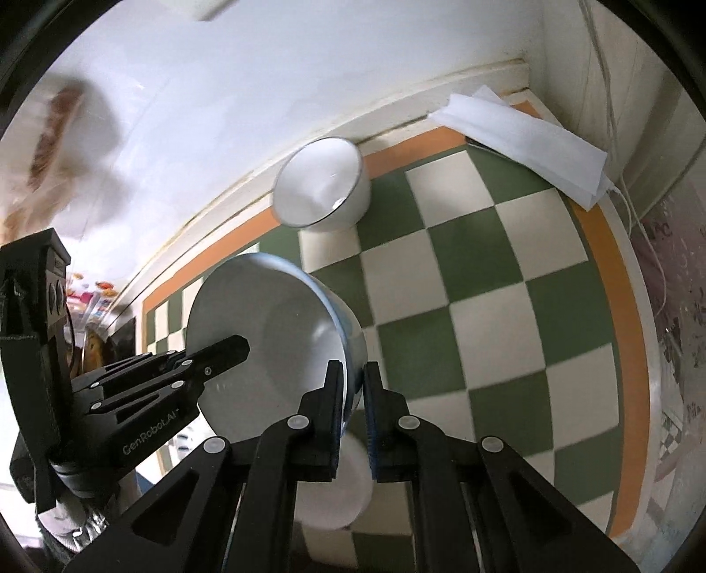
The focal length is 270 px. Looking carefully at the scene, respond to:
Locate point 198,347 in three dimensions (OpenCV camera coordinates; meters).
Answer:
(-0.095, 0.031, 0.149)

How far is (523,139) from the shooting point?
0.20 m

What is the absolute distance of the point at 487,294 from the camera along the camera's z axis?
8.81 inches

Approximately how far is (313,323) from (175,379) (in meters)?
0.09

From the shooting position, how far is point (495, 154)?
0.23m

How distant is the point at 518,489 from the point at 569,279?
0.718 ft

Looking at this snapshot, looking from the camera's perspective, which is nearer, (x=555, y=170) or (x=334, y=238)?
(x=555, y=170)

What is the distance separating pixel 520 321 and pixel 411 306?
10.5cm

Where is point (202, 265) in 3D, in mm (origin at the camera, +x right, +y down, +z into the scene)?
(-268, -60, 440)

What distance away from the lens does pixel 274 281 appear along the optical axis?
0.15 m

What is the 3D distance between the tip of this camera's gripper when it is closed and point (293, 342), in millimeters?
58

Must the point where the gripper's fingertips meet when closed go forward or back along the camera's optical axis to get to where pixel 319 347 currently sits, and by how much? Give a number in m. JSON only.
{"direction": "forward", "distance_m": 0.042}

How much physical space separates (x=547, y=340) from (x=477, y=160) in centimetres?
19.4

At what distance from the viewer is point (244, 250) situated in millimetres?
386

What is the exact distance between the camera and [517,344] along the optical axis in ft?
0.67

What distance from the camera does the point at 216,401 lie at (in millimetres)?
144

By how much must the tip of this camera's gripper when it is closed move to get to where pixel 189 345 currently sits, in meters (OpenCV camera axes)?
(-0.102, -0.007, 0.018)

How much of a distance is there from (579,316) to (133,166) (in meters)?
0.55

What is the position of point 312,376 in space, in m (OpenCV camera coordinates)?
(-0.025, 0.051, 0.173)

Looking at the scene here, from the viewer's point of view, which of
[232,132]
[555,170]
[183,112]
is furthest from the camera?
[232,132]

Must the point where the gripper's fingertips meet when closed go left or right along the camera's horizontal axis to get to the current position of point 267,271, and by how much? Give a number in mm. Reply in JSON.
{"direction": "left", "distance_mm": 46}

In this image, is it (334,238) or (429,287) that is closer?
(429,287)

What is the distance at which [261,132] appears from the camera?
292 mm

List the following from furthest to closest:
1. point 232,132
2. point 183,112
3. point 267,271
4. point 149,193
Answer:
point 149,193 > point 232,132 > point 183,112 > point 267,271

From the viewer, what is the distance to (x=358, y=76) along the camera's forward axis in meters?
0.24

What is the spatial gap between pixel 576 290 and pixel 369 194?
23.3cm

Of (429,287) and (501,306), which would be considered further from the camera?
(429,287)
